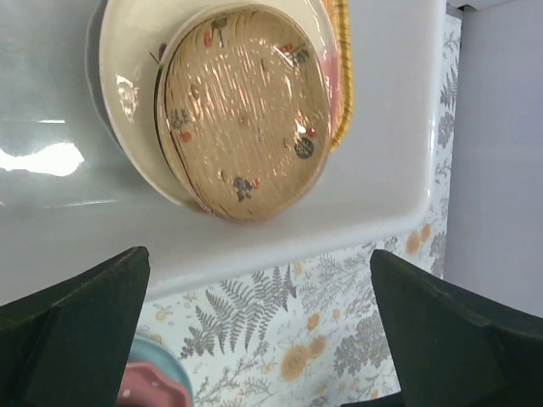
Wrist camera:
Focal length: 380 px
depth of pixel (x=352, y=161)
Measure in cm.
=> 40.8
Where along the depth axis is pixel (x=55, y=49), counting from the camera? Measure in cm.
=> 26.5
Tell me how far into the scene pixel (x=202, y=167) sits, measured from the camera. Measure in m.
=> 0.269
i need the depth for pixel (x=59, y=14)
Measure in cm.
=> 26.4
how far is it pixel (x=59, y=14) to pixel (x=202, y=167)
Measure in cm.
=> 14.8
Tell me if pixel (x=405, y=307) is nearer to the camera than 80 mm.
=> no
